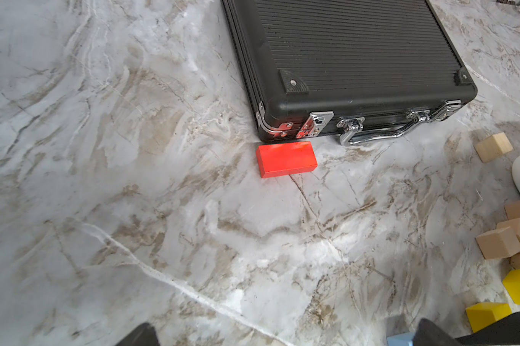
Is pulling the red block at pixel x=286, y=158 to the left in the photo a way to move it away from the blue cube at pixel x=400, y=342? Yes.
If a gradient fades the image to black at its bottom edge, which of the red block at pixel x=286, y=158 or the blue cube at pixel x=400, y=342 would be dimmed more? The blue cube.
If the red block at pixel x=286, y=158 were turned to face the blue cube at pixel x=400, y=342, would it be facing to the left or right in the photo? Right.
